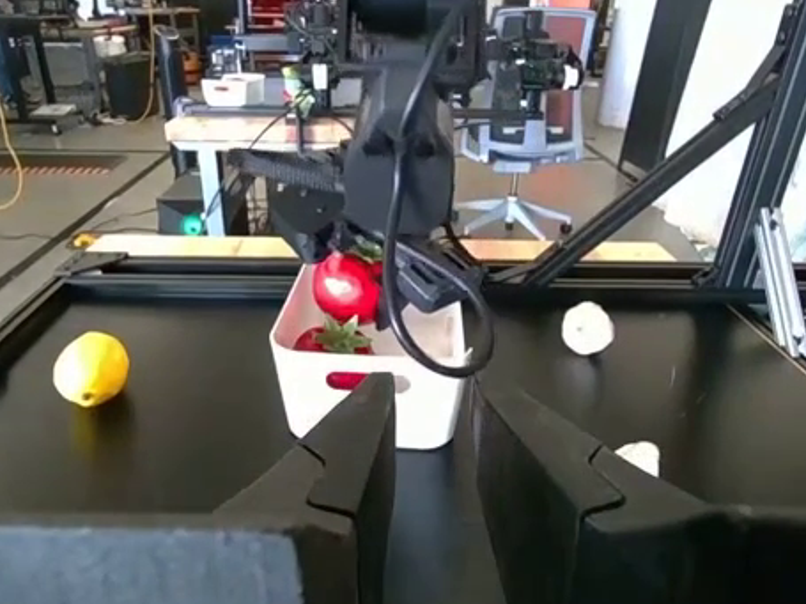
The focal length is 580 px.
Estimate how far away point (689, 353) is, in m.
0.526
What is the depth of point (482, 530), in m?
0.347
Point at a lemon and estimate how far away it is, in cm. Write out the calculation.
Location: (93, 362)
Edge pixels: (68, 345), (117, 394)
Apparent size = √((117 − 68)² + (394 − 345)²) = 69 px
Actual size ≈ 5.3 cm
Depth = focal length × actual size ÷ apparent size = 580 × 5.3 ÷ 69 = 44.6 cm
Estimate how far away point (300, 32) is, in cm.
148.1
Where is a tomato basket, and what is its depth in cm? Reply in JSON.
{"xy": [427, 394], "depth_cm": 38.1}
